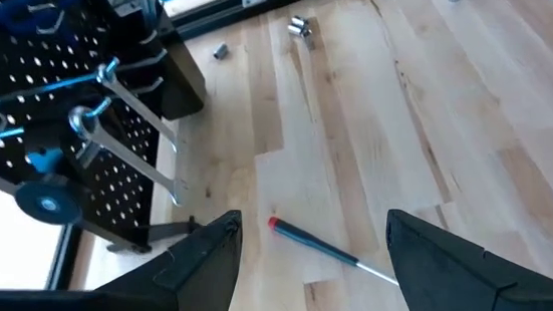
**Tell me how far into the scene pixel (488,76) sits, measured from the camera. (Unit: mm)**
~401 millimetres

**ok so pixel (505,275) and pixel (279,191), which one is further away from the camera in this shot**
pixel (279,191)

**Tell me which of pixel (409,77) and pixel (26,1) sits nearer to the lens.**
pixel (26,1)

**What distance is there between pixel (114,53) and pixel (505,275) in mm?**
~446 millimetres

**camera to pixel (106,294) distance pls
(Unit: mm)**
~38 millimetres

**Say the depth of pixel (114,53). (Unit: mm)**
~406 millimetres

